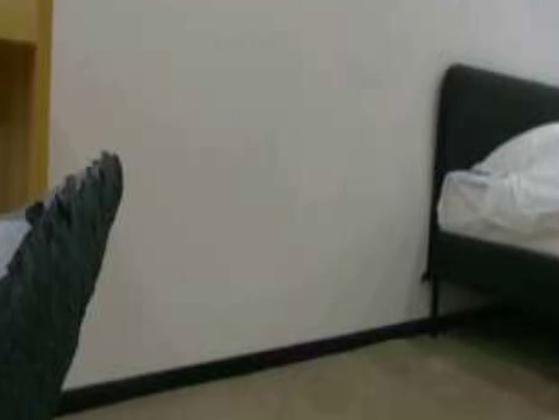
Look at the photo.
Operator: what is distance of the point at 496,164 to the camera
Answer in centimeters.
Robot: 239.6 cm
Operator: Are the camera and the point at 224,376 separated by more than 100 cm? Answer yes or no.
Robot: Yes
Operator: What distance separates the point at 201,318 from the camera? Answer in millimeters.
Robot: 1811 mm
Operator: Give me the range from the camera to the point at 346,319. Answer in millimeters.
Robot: 2149 mm
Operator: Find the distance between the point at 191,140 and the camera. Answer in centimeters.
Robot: 175.9 cm
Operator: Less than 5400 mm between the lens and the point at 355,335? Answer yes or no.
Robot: Yes
